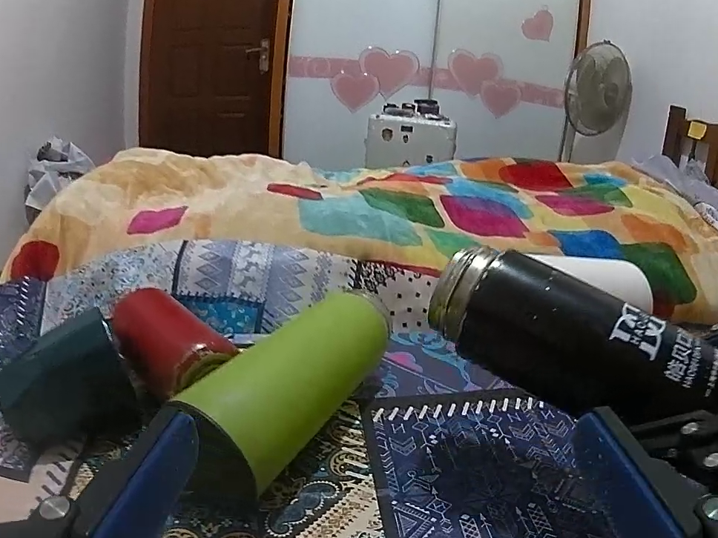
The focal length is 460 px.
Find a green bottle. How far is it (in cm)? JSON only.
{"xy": [283, 397], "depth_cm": 22.1}
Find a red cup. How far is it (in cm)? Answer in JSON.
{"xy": [165, 340], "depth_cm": 25.3}
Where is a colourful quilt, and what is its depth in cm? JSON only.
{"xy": [461, 203], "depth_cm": 86.1}
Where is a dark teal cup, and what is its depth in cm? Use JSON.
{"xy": [64, 379], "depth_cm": 20.7}
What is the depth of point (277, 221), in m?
0.607
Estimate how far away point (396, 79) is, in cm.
202.3
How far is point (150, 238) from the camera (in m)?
0.557
